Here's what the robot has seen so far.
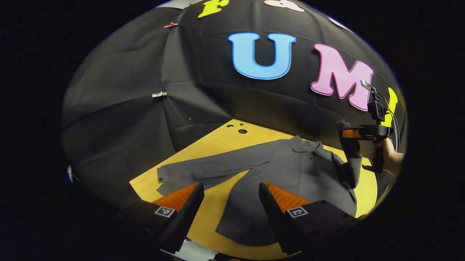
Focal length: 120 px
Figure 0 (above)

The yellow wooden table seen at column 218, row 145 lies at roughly 55.0 centimeters from the camera.
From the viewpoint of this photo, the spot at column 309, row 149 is 49.9 centimeters away.
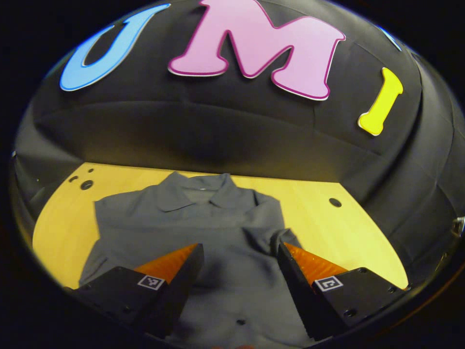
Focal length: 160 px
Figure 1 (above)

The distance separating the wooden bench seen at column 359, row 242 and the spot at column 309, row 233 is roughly 16.3 centimeters.
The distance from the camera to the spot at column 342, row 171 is 48.0 centimeters.
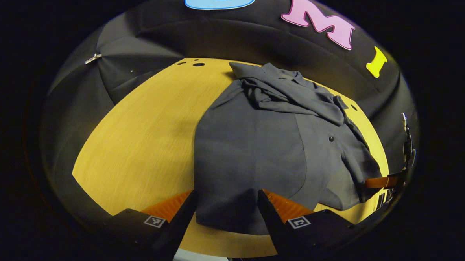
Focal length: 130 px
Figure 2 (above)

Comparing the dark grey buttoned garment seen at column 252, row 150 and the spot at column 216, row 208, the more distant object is the dark grey buttoned garment seen at column 252, row 150.
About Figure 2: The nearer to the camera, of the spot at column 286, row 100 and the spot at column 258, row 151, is the spot at column 258, row 151.
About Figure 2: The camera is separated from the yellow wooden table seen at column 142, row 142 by 18.1 centimeters.
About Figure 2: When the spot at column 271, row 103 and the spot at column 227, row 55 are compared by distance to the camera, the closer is the spot at column 271, row 103.
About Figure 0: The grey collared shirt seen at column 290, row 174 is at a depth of 37.1 centimeters.
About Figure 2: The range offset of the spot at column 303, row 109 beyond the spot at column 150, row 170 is 12.6 centimeters.
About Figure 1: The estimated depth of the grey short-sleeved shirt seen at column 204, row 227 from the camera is 31.2 centimeters.
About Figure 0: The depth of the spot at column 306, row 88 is 42.1 centimeters.
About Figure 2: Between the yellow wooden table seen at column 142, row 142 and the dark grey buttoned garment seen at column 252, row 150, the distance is 19.1 centimeters.
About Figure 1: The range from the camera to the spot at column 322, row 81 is 24.5 centimeters.
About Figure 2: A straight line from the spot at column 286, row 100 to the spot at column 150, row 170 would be 32.6 centimeters long.
